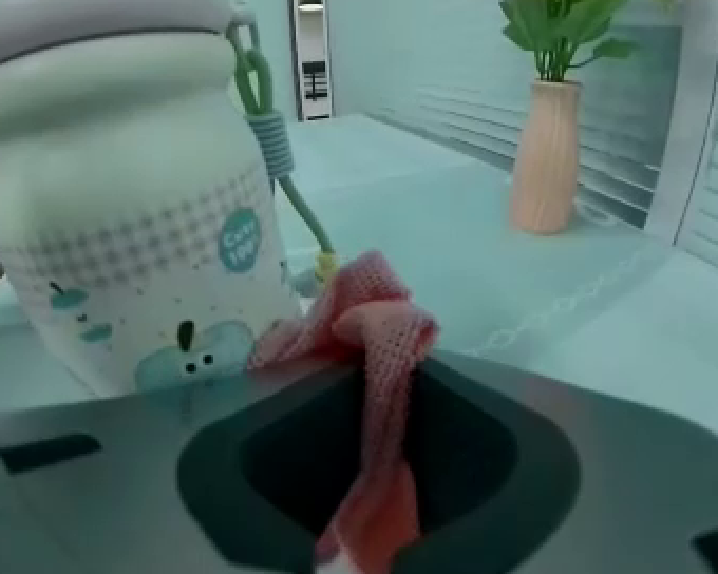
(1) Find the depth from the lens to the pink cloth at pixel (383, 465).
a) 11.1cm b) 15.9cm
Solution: a)
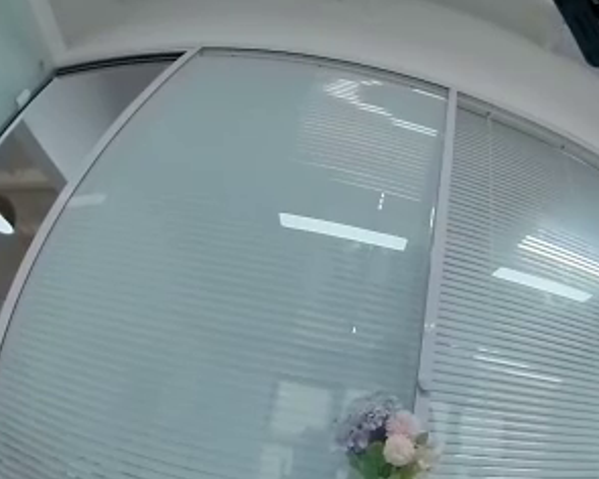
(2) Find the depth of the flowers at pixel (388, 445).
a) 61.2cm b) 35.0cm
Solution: b)
